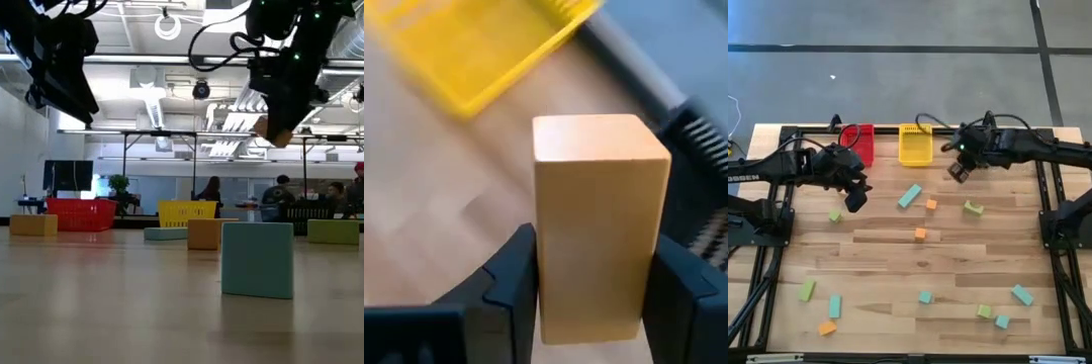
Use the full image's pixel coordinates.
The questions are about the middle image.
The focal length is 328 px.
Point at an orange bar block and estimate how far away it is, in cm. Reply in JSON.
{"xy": [599, 219], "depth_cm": 7.8}
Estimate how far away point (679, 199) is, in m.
0.305
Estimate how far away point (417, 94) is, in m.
0.271
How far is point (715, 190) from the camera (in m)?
0.303
